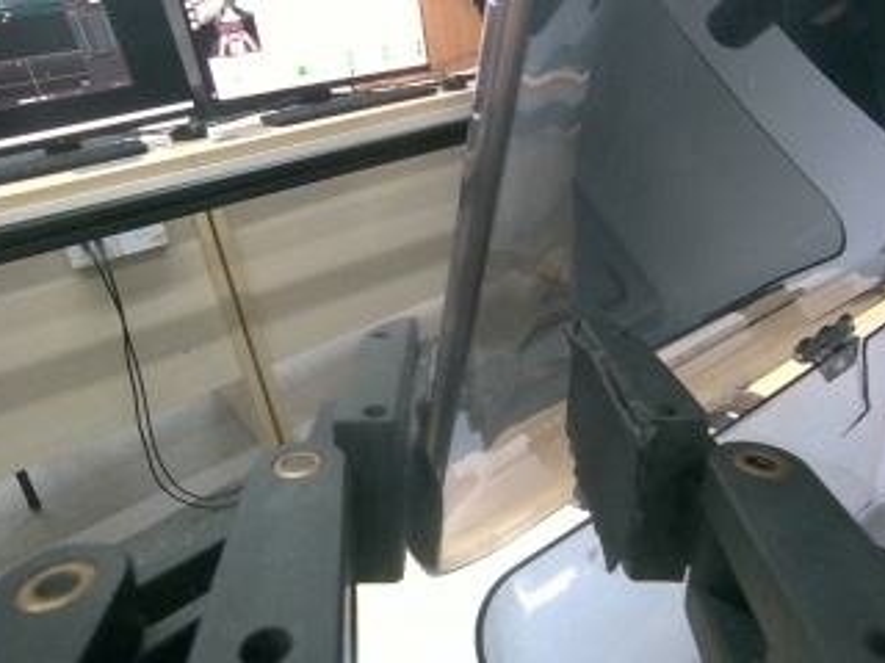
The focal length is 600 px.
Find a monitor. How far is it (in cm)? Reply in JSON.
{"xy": [272, 51], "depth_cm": 143.6}
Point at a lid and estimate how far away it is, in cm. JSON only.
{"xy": [723, 161], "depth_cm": 12.9}
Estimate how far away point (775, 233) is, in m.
0.166
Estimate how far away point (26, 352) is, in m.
1.080
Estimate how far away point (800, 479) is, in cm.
6.4
